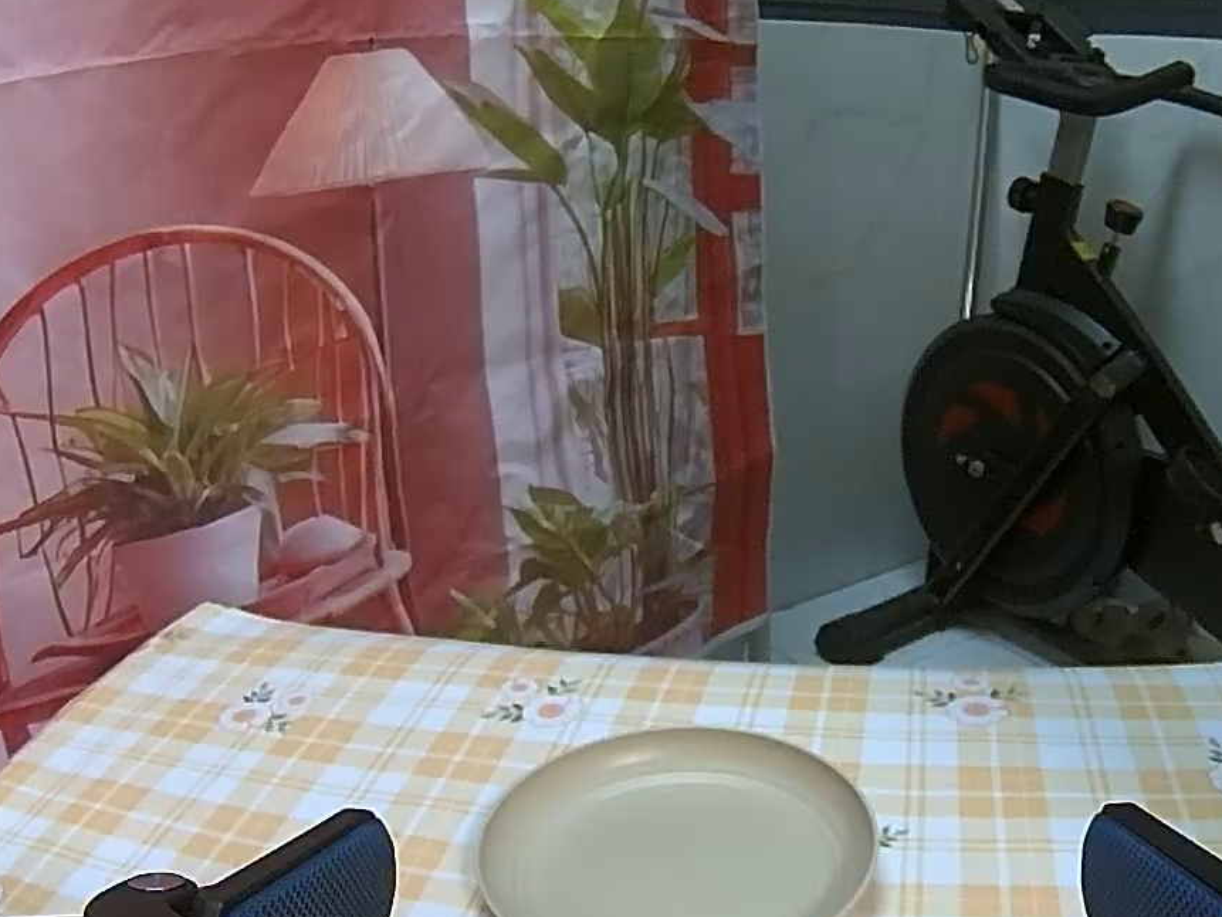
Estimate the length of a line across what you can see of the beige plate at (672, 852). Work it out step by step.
Physical size ≈ 19.4 cm
Opposite edges: (479, 855), (873, 855)
Apparent size = 873 - 479 = 394 px
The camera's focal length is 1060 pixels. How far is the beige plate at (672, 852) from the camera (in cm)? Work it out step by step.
Depth = focal length × physical size / apparent size = 1060 × 19.4 / 394 = 52.2 cm
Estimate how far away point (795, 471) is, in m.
1.779
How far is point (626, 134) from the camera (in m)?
1.036
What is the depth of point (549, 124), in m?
0.966
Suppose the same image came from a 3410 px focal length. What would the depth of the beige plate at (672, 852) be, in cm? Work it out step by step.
Depth = focal length × physical size / apparent size = 3410 × 19.4 / 394 = 167.9 cm
